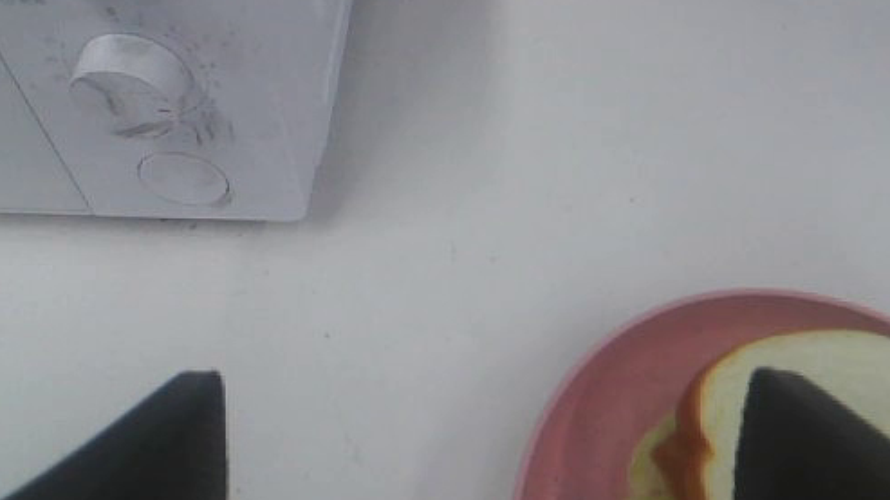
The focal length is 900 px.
Would you be wrong to say the pink plate seen at (623, 388) is in neither the centre nor the right of the picture?
Answer: Yes.
Scanning the photo from its left edge to its right, does the centre come before or after the pink plate seen at (623, 388)?
Answer: Before.
